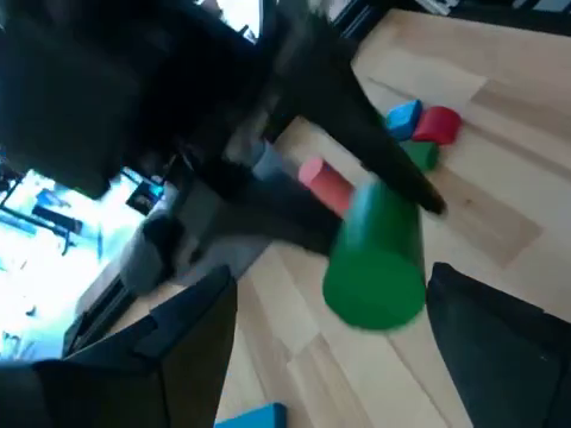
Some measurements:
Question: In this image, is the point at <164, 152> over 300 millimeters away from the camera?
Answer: Nope.

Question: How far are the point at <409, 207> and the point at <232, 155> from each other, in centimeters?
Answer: 7.2 centimeters.

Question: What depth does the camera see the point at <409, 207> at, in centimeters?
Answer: 13.9 centimeters.

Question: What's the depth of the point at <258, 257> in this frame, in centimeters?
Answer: 45.1 centimeters.

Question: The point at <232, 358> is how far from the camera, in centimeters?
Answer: 39.6 centimeters.

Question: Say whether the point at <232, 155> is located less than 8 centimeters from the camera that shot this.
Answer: Nope.

